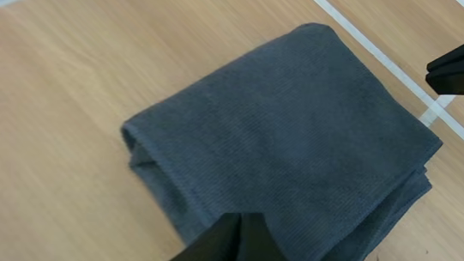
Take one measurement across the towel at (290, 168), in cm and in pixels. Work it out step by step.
Actual size ~ 18.7 cm
Edge pixels: (202, 79), (371, 251)
Size in pixels = sqrt((371 - 202)**2 + (251 - 79)**2) = 241 px
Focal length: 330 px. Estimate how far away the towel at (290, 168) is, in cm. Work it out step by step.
Depth = focal length * actual size / size in pixels = 330 * 18.7 / 241 = 25.6 cm
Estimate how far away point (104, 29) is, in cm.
33.3
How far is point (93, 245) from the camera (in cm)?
25.0
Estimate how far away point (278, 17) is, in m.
0.37
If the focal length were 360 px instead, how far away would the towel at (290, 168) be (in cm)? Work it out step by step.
Depth = focal length * actual size / size in pixels = 360 * 18.7 / 241 = 27.9 cm
